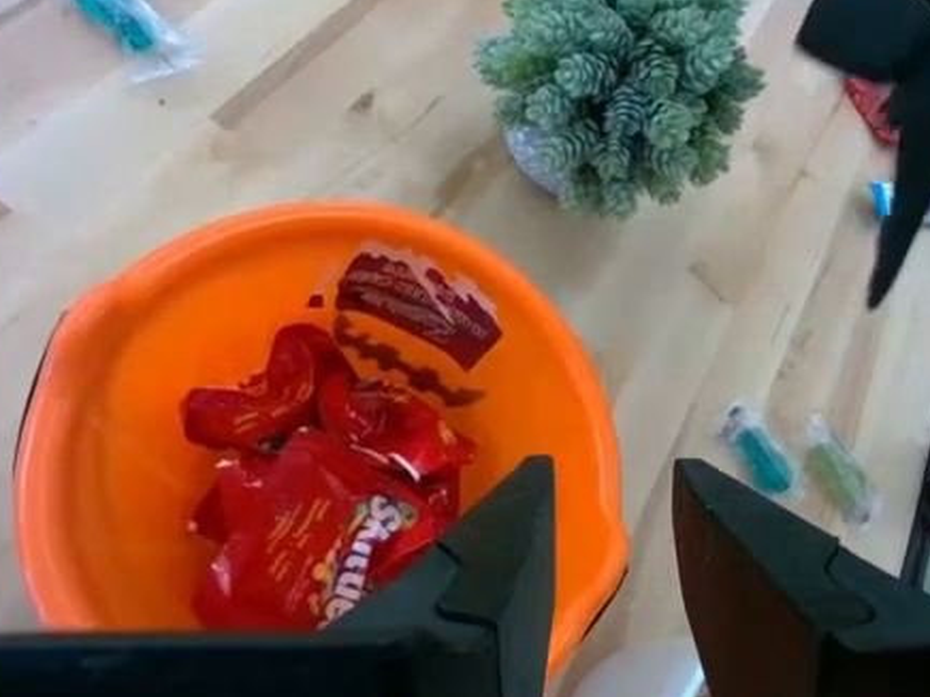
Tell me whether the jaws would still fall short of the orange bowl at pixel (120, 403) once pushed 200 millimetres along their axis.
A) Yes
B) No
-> B
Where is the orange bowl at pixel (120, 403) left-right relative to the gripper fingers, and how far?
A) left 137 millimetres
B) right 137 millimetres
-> A
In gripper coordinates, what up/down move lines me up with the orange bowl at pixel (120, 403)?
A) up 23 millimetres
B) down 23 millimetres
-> B
